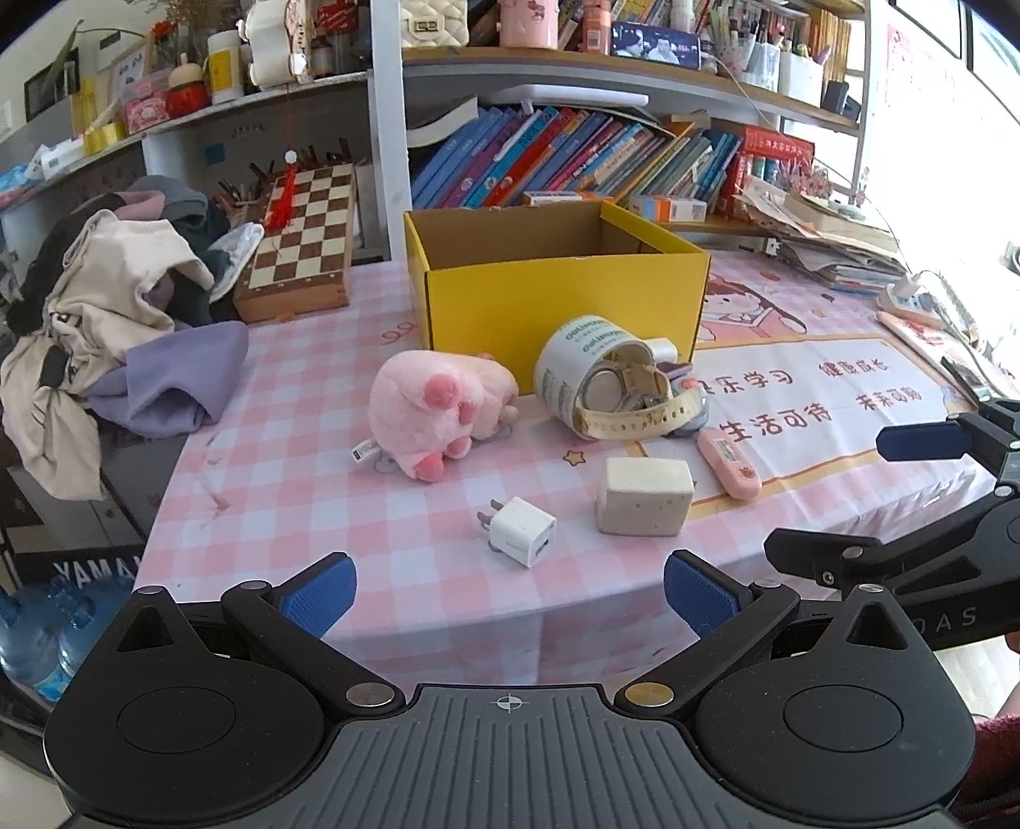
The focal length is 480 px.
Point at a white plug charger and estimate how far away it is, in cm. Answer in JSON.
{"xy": [520, 533], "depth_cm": 26.0}
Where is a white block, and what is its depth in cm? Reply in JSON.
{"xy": [644, 498], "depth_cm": 26.7}
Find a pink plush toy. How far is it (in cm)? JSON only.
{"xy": [440, 402], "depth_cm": 28.6}
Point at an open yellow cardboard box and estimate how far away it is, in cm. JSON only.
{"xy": [561, 287], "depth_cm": 34.5}
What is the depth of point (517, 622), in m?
0.252
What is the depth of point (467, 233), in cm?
50.1
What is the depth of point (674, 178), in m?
0.765
